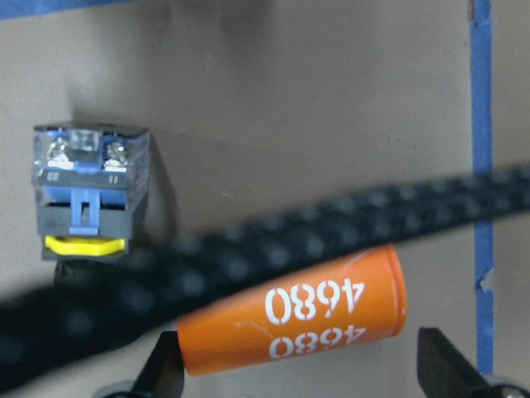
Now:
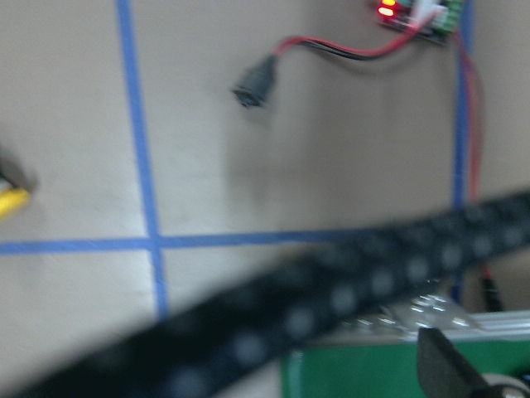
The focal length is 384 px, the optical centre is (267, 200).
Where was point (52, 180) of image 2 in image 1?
out of view
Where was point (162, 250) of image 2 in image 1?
out of view
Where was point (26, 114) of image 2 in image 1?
out of view
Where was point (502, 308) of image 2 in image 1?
out of view
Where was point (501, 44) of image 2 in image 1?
out of view
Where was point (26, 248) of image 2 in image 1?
out of view
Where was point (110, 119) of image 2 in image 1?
out of view
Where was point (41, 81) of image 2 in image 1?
out of view
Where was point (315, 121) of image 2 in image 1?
out of view
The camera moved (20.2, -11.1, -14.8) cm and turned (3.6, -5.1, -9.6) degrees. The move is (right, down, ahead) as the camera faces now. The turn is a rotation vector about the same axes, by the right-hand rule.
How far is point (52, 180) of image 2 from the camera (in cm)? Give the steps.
In image 1: out of view, so can't triangulate
Depth ≈ 28.6 cm
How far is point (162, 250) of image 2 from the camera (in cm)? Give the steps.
In image 1: out of view, so can't triangulate
Depth ≈ 30.0 cm
